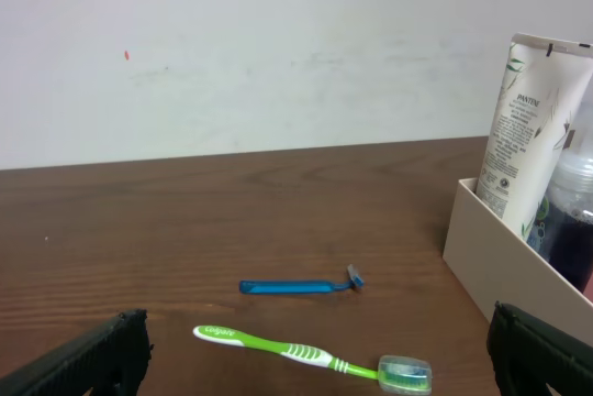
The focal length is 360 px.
Q1. Can you estimate how long the tube is, in centimeters? Answer in JSON.
A1. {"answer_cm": 12.8}

Q2. Say how far the toothbrush at (402, 375) is from the tube at (551, 65). (in centimeters) Answer in JSON.
A2. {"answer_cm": 23.3}

